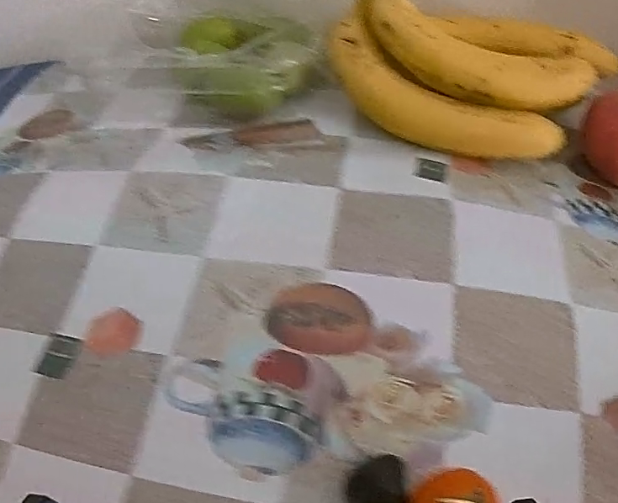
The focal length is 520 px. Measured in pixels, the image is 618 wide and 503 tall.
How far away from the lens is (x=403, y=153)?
0.330 meters

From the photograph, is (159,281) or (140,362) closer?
(140,362)

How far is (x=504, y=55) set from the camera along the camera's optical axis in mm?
302

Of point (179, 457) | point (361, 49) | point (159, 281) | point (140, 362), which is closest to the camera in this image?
point (179, 457)

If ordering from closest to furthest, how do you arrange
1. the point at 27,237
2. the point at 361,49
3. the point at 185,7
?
the point at 27,237 → the point at 361,49 → the point at 185,7

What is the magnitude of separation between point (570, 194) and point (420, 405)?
18.5cm

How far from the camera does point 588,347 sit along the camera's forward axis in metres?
0.232

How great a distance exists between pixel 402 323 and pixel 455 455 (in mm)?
69

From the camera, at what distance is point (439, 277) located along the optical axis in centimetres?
26.1

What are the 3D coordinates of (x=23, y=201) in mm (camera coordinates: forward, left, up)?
(309, 189, 41)

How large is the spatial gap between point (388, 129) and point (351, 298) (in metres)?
0.135

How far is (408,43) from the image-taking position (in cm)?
30.9

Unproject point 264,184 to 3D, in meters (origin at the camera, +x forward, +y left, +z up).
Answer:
(0.309, 0.026, 0.040)

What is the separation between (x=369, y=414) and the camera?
215mm

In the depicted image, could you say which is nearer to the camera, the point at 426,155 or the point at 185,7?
the point at 426,155

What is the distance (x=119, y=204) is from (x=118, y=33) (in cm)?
24.4

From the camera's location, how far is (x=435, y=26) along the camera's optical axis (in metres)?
0.311

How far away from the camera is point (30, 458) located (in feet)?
0.656

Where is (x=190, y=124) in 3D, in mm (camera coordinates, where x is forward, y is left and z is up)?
(361, 83, 94)

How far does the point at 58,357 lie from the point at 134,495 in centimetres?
8.7

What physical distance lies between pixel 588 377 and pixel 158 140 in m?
0.305

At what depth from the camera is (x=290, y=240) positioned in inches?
11.00
